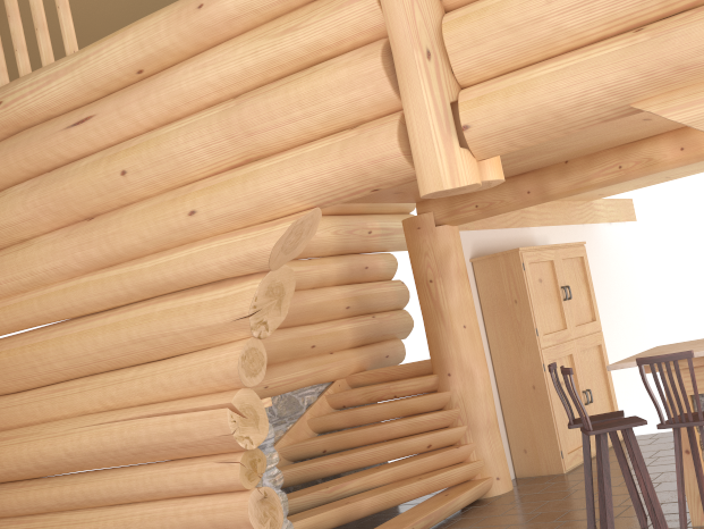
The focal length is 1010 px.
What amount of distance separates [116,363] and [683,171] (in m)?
7.72

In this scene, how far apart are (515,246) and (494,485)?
122 inches

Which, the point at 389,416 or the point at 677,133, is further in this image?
the point at 389,416

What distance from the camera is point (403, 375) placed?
34.3 ft

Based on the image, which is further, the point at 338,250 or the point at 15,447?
the point at 338,250

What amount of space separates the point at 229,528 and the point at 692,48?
4.57 metres

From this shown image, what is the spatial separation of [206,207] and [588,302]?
597cm

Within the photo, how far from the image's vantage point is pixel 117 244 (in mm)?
7879

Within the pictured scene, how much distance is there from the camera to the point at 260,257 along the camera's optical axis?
710cm

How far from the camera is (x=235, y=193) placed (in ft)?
23.5

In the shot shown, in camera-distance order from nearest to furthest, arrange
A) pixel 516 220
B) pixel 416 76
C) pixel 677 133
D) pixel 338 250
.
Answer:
pixel 416 76 → pixel 677 133 → pixel 338 250 → pixel 516 220

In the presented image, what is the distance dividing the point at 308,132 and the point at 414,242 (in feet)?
11.4

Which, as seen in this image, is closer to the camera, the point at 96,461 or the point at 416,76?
the point at 416,76

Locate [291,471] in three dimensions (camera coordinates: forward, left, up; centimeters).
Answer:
(919, 55, -191)

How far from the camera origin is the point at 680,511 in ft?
21.3

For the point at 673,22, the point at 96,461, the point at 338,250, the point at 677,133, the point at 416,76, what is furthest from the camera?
the point at 338,250

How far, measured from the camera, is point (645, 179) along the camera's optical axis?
41.3ft

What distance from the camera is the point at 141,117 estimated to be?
25.4ft

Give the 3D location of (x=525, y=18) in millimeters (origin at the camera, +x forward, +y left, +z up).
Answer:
(5837, -997, 1404)

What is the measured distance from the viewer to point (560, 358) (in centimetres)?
1085

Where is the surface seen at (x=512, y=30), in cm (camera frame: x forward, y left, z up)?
(590, -94, 135)

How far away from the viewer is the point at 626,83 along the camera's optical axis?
18.1 feet

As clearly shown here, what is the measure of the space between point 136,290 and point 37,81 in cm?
194
